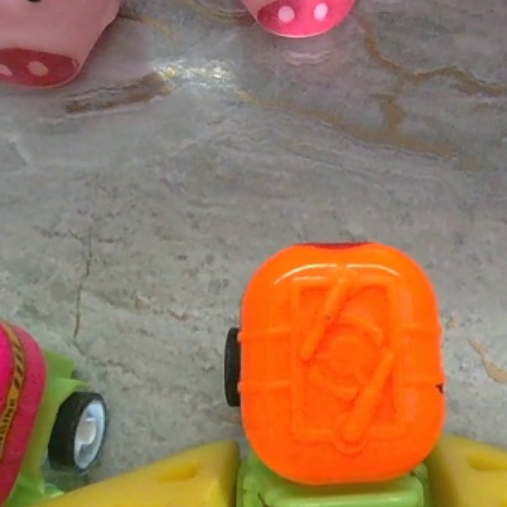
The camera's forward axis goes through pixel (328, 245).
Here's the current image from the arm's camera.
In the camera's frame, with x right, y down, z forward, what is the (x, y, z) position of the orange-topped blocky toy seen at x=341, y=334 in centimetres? (0.2, 1.1, 7.0)
